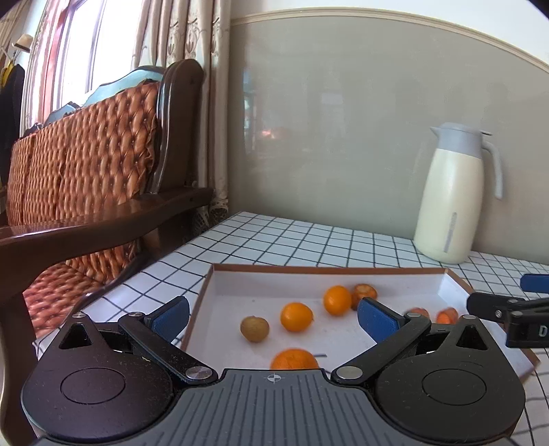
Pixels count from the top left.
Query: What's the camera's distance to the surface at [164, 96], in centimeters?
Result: 49.0
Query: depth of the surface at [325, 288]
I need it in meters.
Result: 0.317
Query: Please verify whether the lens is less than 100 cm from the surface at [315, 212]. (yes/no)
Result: yes
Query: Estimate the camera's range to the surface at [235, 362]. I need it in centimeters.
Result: 22.1
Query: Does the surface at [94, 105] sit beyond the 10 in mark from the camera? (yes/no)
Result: yes
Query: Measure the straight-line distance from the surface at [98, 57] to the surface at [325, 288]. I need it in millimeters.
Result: 1523
